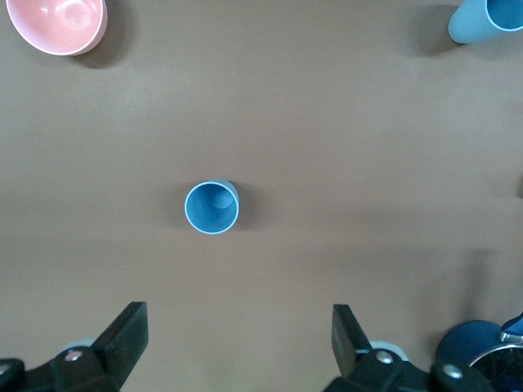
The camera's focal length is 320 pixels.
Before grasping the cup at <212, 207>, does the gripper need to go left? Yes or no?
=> yes
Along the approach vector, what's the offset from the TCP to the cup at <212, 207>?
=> About 15 in along the axis.
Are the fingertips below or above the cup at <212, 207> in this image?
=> The fingertips appear below the cup at <212, 207> in the image.
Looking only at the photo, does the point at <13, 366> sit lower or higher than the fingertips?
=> In the photo, the point at <13, 366> appears lower than the fingertips.
